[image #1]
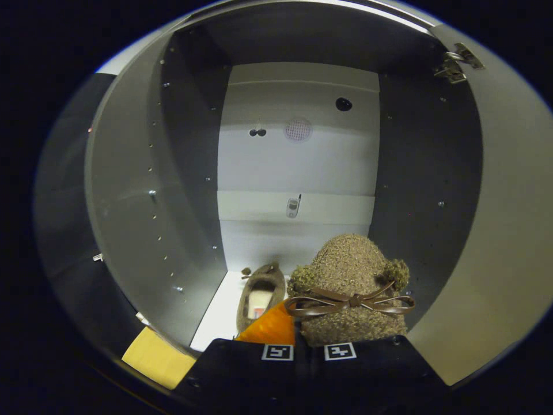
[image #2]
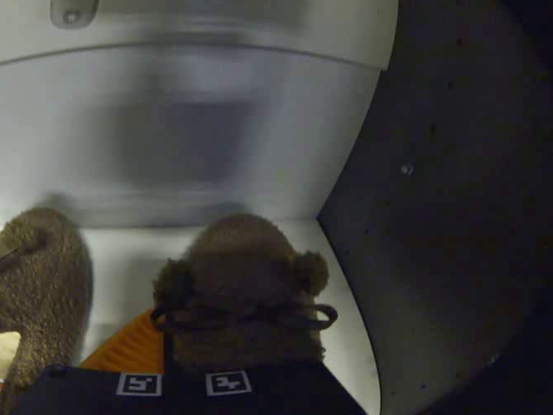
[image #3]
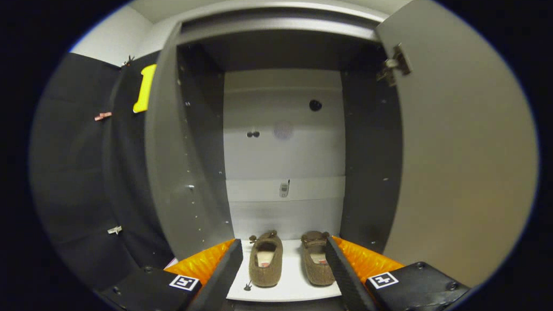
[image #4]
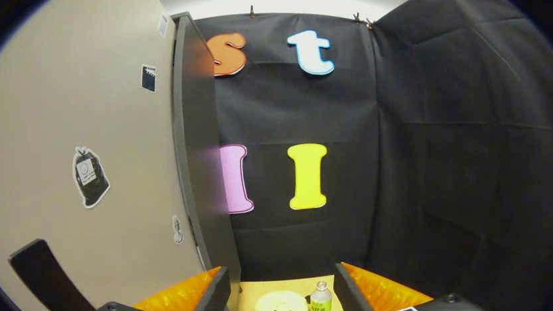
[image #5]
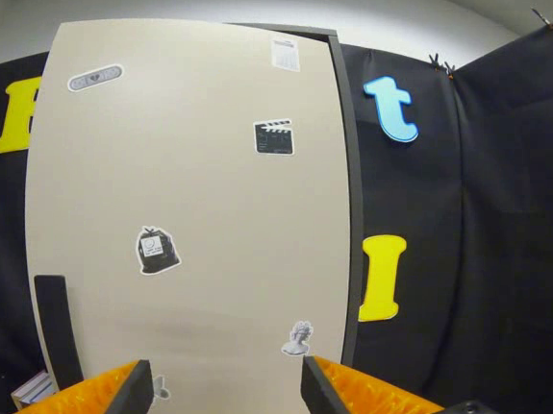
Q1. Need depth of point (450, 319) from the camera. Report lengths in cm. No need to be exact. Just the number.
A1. 92

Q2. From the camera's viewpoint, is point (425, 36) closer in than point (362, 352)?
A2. no

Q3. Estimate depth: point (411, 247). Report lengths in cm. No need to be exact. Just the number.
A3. 90

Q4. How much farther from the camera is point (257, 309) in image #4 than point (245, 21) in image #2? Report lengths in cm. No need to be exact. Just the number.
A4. 38

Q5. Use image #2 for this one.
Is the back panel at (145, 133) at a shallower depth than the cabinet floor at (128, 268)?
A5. yes

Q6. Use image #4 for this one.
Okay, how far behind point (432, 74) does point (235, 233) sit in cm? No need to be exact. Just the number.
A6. 26

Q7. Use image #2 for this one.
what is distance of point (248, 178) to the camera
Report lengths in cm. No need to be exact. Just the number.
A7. 19

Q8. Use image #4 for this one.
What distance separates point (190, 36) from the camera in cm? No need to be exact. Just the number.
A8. 35

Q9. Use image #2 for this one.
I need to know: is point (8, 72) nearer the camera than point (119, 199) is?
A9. yes

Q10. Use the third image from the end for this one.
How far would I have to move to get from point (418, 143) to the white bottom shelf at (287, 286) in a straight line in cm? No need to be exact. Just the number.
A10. 39

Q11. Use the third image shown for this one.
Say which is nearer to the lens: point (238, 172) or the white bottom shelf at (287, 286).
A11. white bottom shelf at (287, 286)

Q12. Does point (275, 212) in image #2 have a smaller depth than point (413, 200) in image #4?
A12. yes

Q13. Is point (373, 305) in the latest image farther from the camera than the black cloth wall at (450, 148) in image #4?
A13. yes

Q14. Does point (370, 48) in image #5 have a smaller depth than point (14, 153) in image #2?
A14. no

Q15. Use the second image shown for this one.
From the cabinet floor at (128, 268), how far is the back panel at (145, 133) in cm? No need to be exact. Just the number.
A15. 11

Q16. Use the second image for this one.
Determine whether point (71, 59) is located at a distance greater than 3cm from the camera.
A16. yes

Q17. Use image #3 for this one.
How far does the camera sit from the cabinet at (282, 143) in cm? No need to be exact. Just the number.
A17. 47

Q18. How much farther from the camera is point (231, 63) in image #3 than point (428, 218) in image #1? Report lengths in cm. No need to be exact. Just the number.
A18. 22

